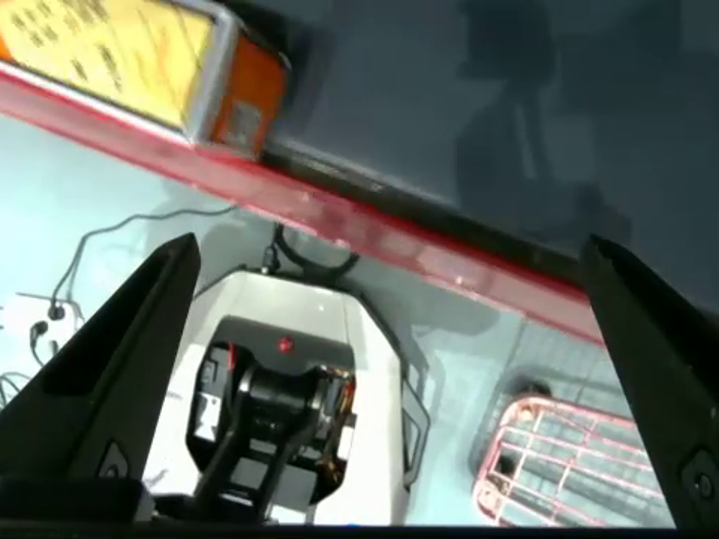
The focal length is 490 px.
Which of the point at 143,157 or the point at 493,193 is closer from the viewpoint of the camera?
the point at 493,193

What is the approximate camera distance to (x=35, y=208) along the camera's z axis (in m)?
1.161

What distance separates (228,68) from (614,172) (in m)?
0.121

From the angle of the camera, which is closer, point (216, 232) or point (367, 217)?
point (367, 217)

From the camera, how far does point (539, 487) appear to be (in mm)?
1081

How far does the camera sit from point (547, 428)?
105.4 centimetres

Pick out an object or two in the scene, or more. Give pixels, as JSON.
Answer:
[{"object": "red wire cart basket", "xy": [553, 464]}]

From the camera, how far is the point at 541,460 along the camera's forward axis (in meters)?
1.064

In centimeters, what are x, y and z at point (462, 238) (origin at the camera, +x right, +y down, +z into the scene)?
(3.5, -1.0, 17.0)

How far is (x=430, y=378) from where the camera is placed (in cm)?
112.5

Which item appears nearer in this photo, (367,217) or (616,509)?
(367,217)

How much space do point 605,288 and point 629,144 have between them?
0.202ft

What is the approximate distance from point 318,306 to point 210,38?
2.599 feet

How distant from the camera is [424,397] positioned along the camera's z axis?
113.7 centimetres

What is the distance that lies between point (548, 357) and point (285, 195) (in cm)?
102.0

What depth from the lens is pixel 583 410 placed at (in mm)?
1020

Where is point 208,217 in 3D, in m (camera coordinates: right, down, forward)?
(-0.344, -0.116, 1.113)

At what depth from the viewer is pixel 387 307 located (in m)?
1.098
